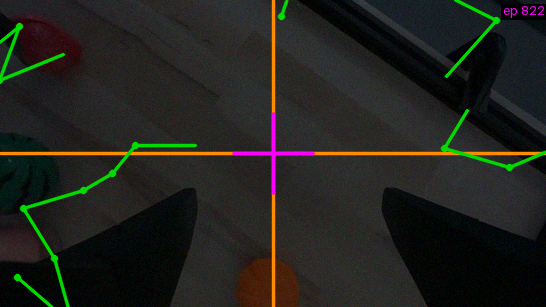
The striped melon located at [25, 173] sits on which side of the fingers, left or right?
left
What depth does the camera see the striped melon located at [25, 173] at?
20.4 centimetres
